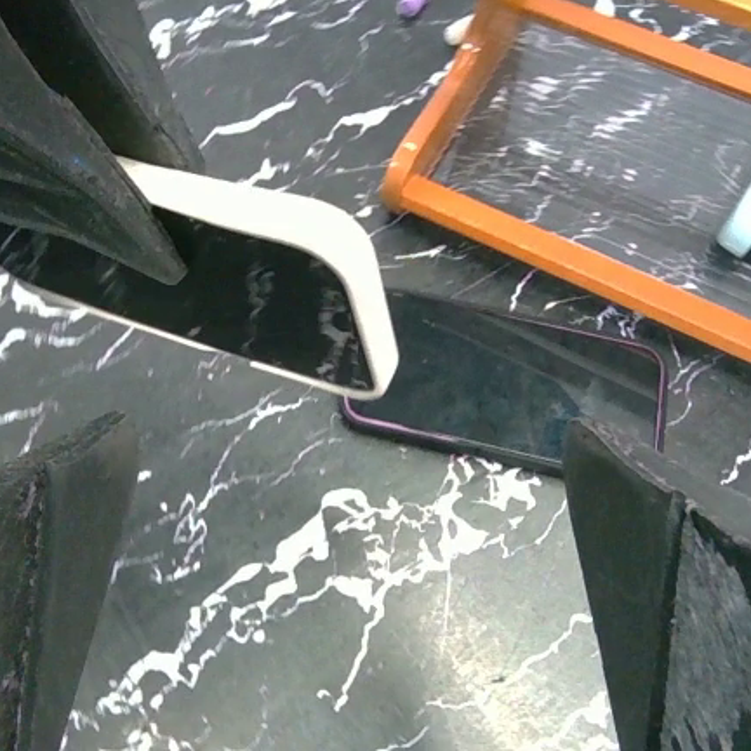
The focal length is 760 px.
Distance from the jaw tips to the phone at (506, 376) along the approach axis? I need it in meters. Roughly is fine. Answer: approx. 0.14 meters
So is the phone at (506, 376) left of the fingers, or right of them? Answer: right
